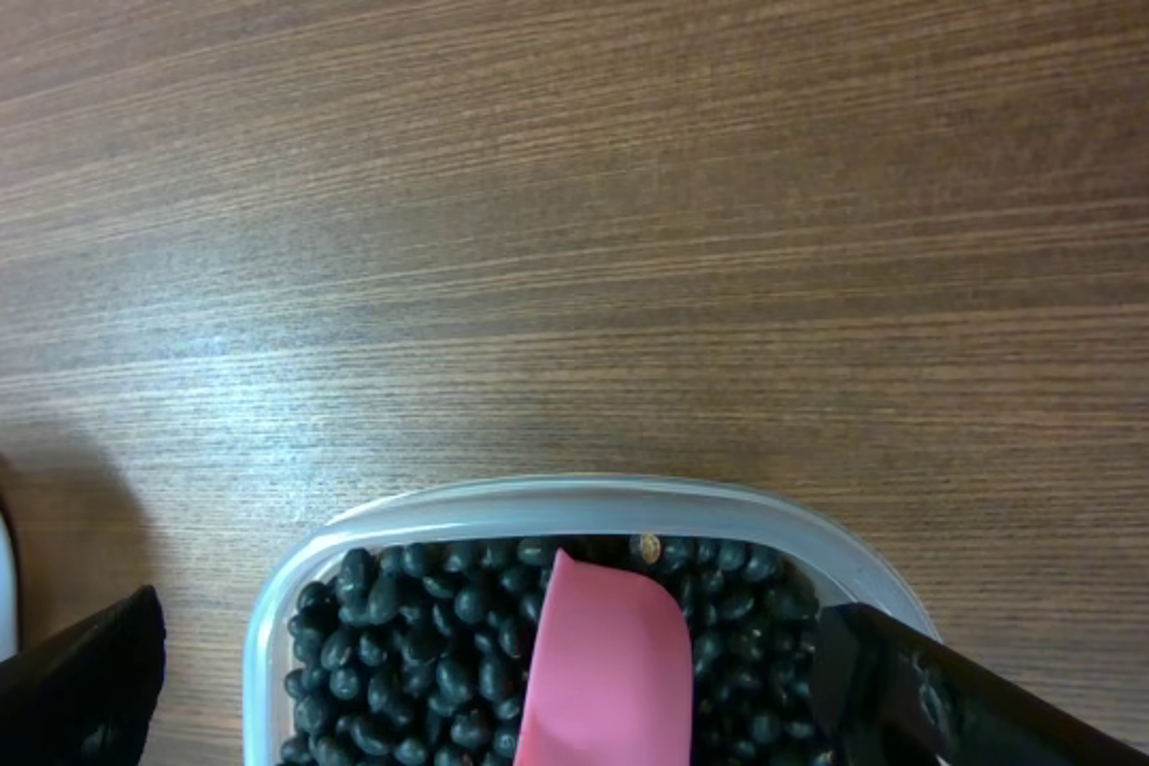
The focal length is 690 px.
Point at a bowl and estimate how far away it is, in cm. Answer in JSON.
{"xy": [528, 507], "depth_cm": 15.9}
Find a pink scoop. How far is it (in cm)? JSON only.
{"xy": [607, 692], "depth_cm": 14.2}
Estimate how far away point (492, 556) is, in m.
0.170
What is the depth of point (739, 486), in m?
0.212
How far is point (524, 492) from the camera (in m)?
0.160
